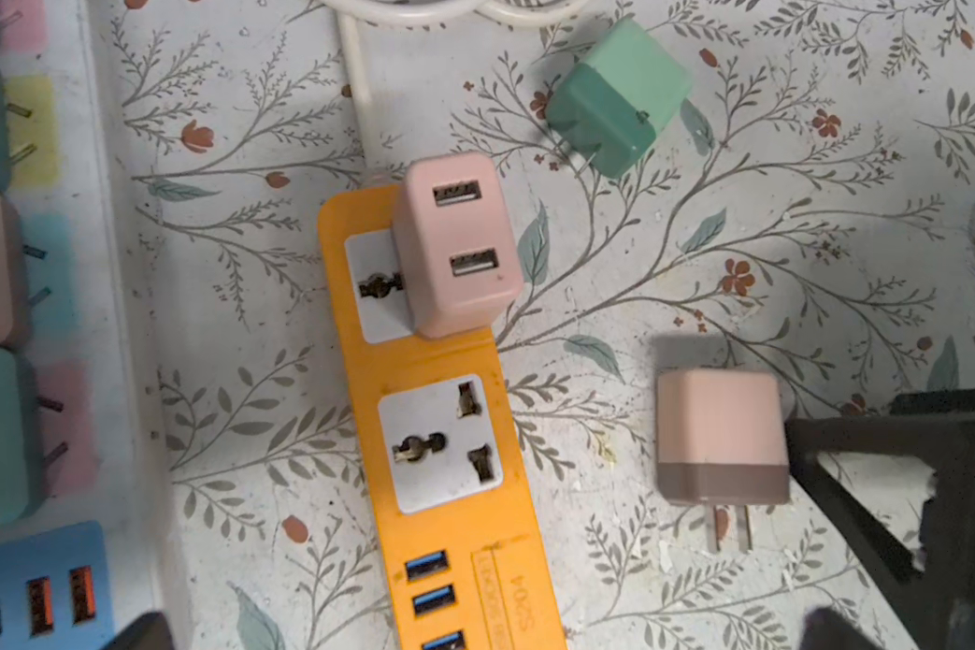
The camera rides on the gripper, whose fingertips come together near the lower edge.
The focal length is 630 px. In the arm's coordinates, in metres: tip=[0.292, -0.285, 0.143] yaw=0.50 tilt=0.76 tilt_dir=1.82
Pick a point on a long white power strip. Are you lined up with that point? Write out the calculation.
Long white power strip: pixel (78, 19)
Where the gripper would land if lowered straight down: (407, 557)
Offset right in the picture ~ -0.109 m
Offset up in the picture ~ 0.153 m
Picture right, in the arm's axes = (cos(yaw), sin(yaw)) = (cos(0.50), sin(0.50)) = (0.878, 0.479)
Picture up, in the arm's axes = (-sin(yaw), cos(yaw)) = (-0.479, 0.878)
Move = offset right * picture right + offset up * picture up = -0.109 * (0.878, 0.479) + 0.153 * (-0.479, 0.878) = (-0.169, 0.082) m
Target = tip + move = (0.292, -0.285) + (-0.169, 0.082) = (0.123, -0.203) m
Distance to move = sqrt((-0.169)**2 + 0.082**2) = 0.188 m
Lined up (within 0.02 m)? 0.188 >= 0.02, so no
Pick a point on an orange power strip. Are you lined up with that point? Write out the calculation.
Orange power strip: pixel (442, 464)
Where the gripper would land if lowered straight down: (407, 557)
Offset right in the picture ~ 0.010 m
Offset up in the picture ~ 0.024 m
Picture right, in the arm's axes = (cos(yaw), sin(yaw)) = (cos(0.50), sin(0.50)) = (0.878, 0.479)
Picture up, in the arm's axes = (-sin(yaw), cos(yaw)) = (-0.479, 0.878)
Move = offset right * picture right + offset up * picture up = 0.010 * (0.878, 0.479) + 0.024 * (-0.479, 0.878) = (-0.003, 0.026) m
Target = tip + move = (0.292, -0.285) + (-0.003, 0.026) = (0.289, -0.259) m
Distance to move = sqrt((-0.003)**2 + 0.026**2) = 0.026 m
Lined up (within 0.02 m)? 0.026 >= 0.02, so no
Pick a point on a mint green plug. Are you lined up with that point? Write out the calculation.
Mint green plug: pixel (623, 103)
Where the gripper would land if lowered straight down: (407, 557)
Offset right in the picture ~ 0.078 m
Offset up in the picture ~ 0.150 m
Picture right, in the arm's axes = (cos(yaw), sin(yaw)) = (cos(0.50), sin(0.50)) = (0.878, 0.479)
Picture up, in the arm's axes = (-sin(yaw), cos(yaw)) = (-0.479, 0.878)
Move = offset right * picture right + offset up * picture up = 0.078 * (0.878, 0.479) + 0.150 * (-0.479, 0.878) = (-0.003, 0.169) m
Target = tip + move = (0.292, -0.285) + (-0.003, 0.169) = (0.289, -0.116) m
Distance to move = sqrt((-0.003)**2 + 0.169**2) = 0.169 m
Lined up (within 0.02 m)? 0.169 >= 0.02, so no
